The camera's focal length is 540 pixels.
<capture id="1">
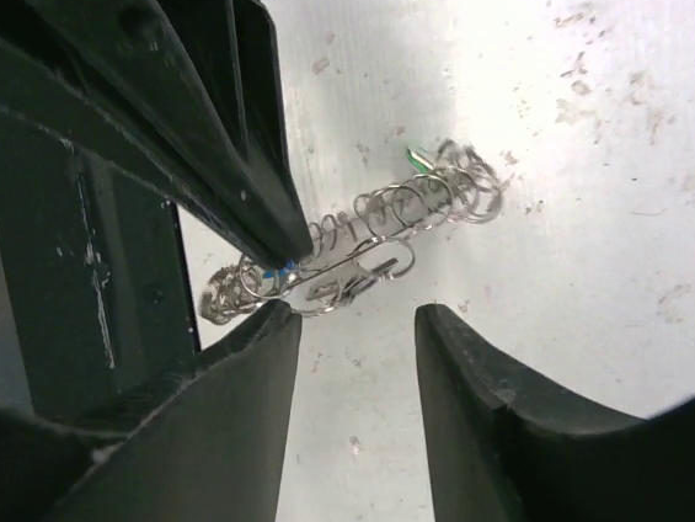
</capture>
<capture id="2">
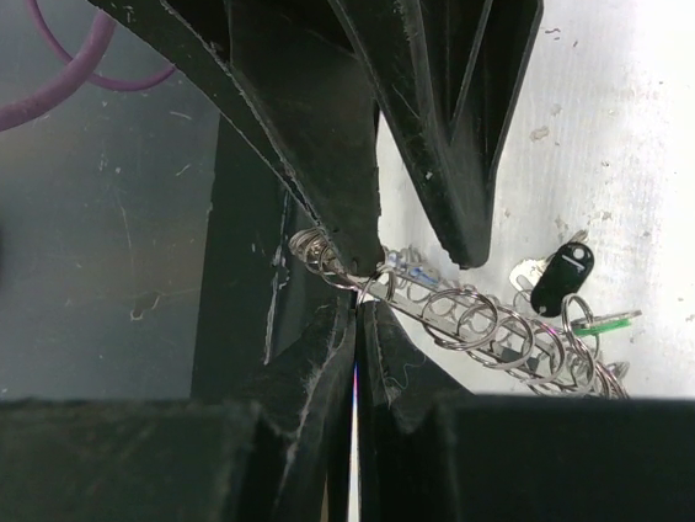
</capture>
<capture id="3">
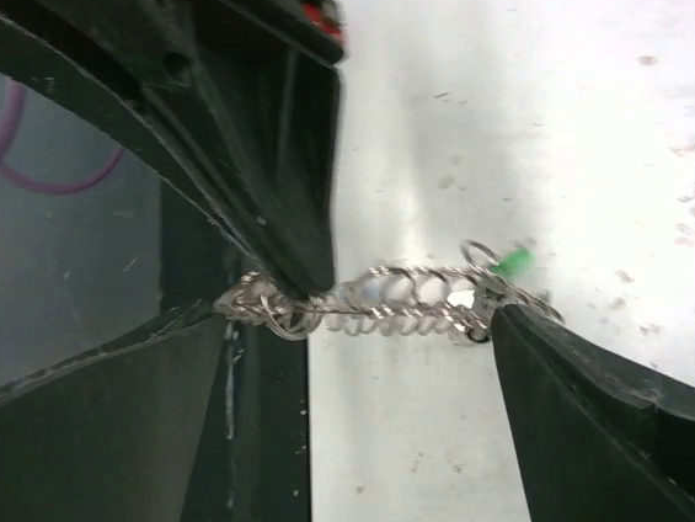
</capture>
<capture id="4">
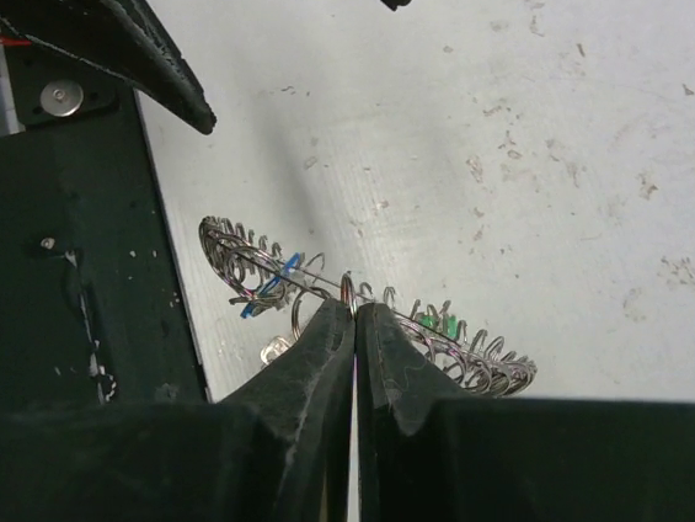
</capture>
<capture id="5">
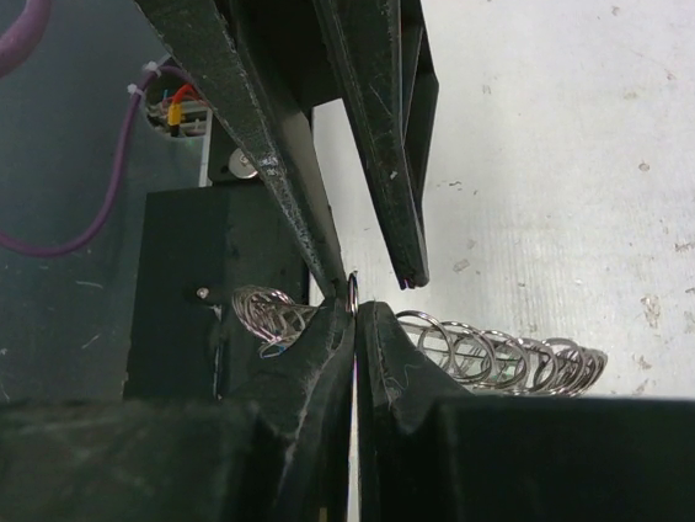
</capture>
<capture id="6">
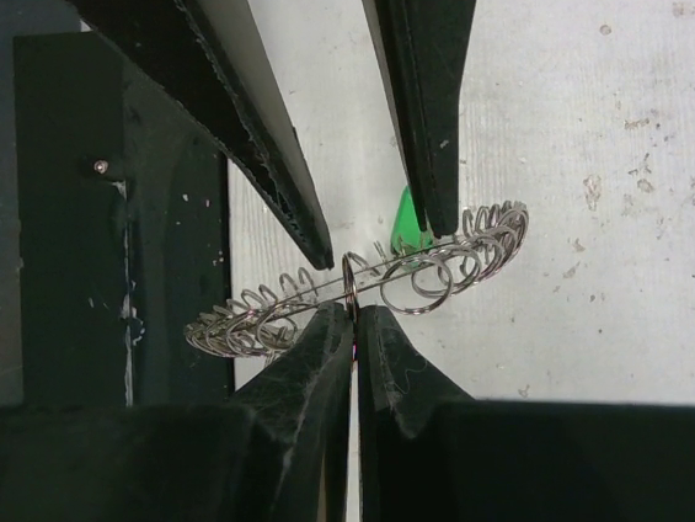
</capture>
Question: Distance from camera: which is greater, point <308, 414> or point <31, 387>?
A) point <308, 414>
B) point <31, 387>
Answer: B

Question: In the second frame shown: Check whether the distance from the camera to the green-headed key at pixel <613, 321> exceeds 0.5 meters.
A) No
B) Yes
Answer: A

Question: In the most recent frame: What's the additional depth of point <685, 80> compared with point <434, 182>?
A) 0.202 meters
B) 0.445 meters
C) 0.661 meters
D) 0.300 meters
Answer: A

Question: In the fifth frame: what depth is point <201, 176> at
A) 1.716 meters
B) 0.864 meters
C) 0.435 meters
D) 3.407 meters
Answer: C

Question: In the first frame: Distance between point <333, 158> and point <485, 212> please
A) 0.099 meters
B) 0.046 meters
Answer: A

